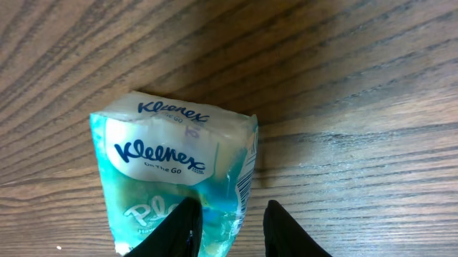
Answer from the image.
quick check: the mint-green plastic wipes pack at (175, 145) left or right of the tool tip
I'd say left.
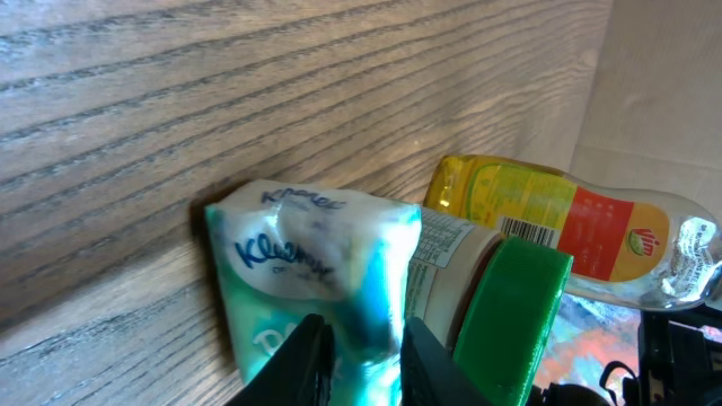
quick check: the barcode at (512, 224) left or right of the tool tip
I'd say right.
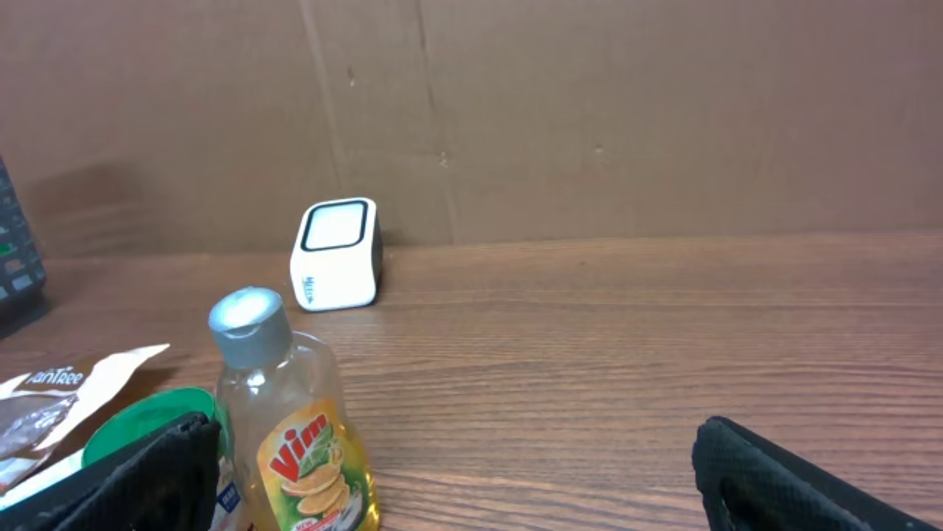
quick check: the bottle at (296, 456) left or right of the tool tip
I'd say left.
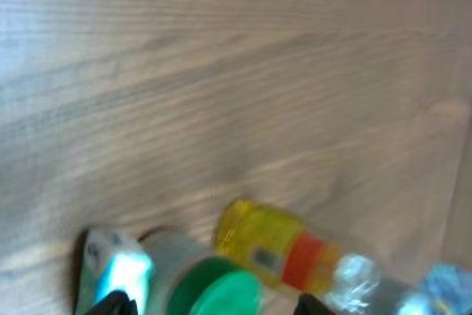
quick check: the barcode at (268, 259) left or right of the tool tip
I'd say right.
